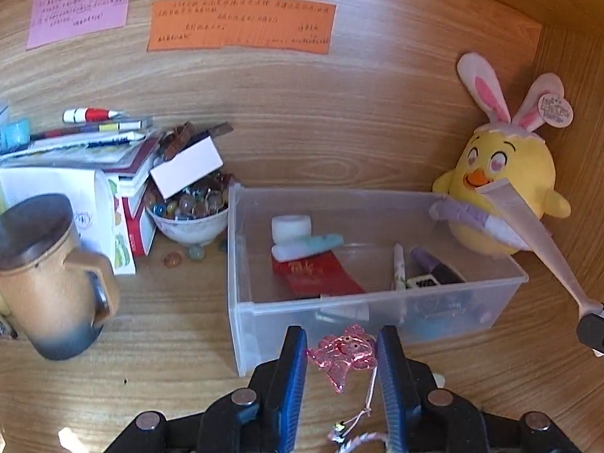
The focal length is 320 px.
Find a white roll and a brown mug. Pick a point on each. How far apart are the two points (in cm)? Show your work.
White roll: at (289, 227), depth ≈ 30.2 cm
Brown mug: at (67, 312), depth ≈ 17.4 cm
Difference across the image ≈ 17.2 cm
Depth difference = 30.2 - 17.4 = 12.8 cm
Distance = √(difference across the image² + depth difference²) = √(17.2² + 12.8²) = 21.4 cm
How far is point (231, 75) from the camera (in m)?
0.31
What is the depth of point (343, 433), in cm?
20.3
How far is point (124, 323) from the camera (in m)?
0.24
